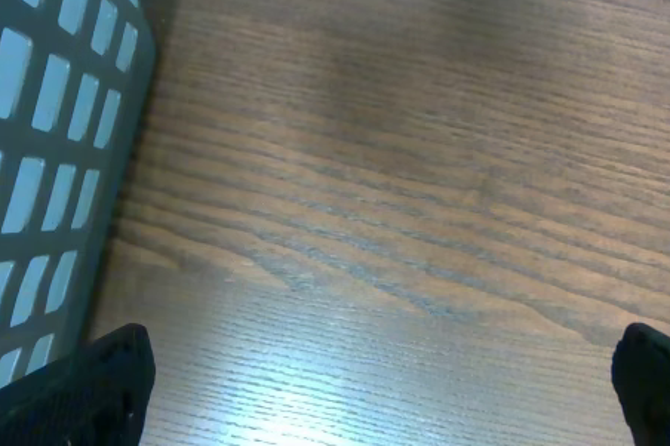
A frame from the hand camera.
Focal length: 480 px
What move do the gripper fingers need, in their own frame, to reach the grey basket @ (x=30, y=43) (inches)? Go 4.3 inches to the left, 1.8 inches up and 3.2 inches forward.
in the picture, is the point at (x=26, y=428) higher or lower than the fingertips The point at (x=26, y=428) is lower in the picture.
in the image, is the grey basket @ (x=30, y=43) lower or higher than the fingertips In the image, the grey basket @ (x=30, y=43) appears higher than the fingertips.
